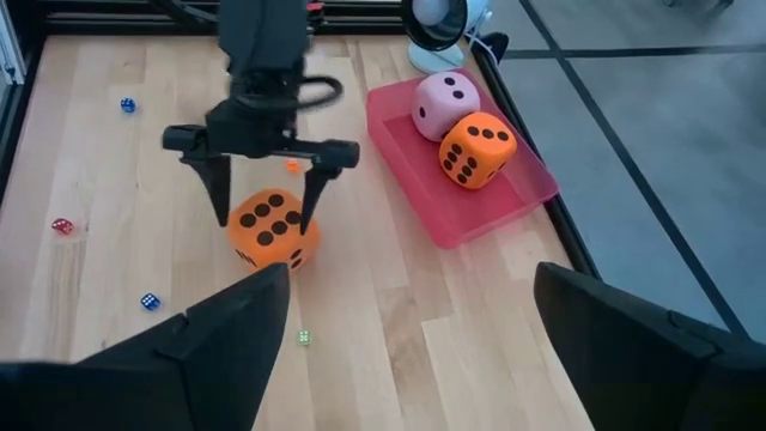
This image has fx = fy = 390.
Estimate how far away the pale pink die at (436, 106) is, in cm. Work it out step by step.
True span ≈ 10.0 cm
Edge pixels: (415, 124), (468, 81)
Span in pixels = √((468 − 415)² + (124 − 81)²) = 68 px
Depth = focal length × true span / span in pixels = 390 × 10.0 / 68 = 57.4 cm
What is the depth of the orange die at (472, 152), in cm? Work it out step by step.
True span ≈ 10.6 cm
Edge pixels: (449, 176), (503, 122)
Span in pixels = √((503 − 449)² + (176 − 122)²) = 76 px
Depth = focal length × true span / span in pixels = 390 × 10.6 / 76 = 54.4 cm
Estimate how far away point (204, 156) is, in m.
0.360
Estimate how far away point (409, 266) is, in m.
0.508
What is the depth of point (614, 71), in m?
2.223
